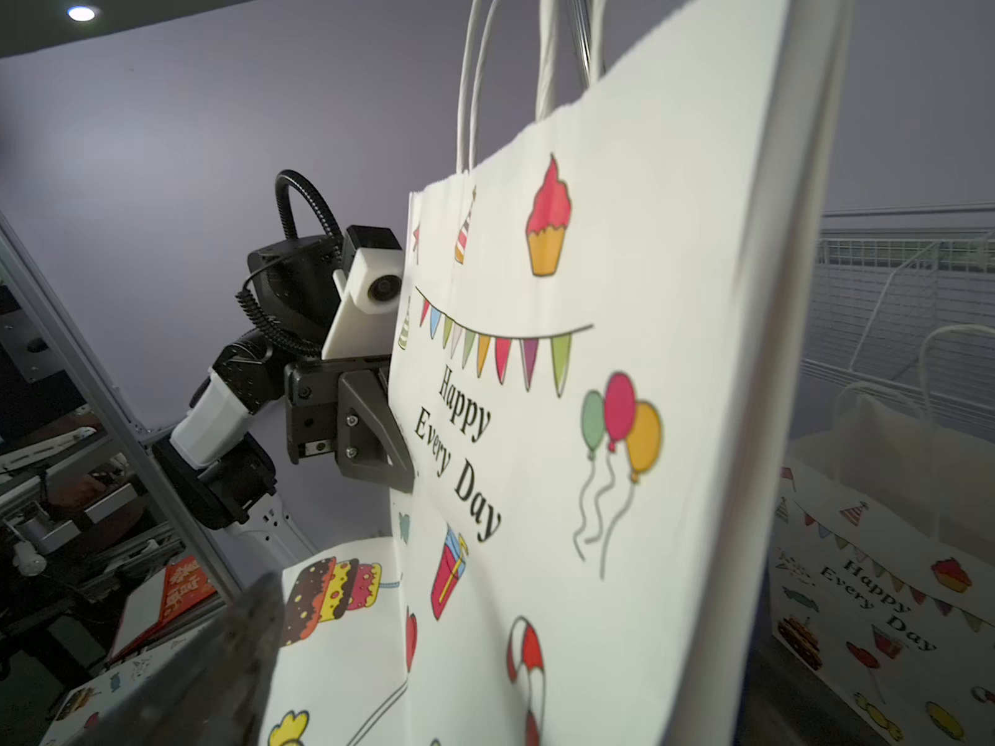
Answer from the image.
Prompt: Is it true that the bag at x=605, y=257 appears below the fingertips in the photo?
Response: No.

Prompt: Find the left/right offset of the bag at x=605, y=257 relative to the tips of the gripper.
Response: 2.6 centimetres to the right, more or less.

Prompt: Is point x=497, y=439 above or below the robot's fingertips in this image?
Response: Point x=497, y=439 appears above the robot's fingertips in the image.

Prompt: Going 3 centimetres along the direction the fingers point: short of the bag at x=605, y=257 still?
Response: no

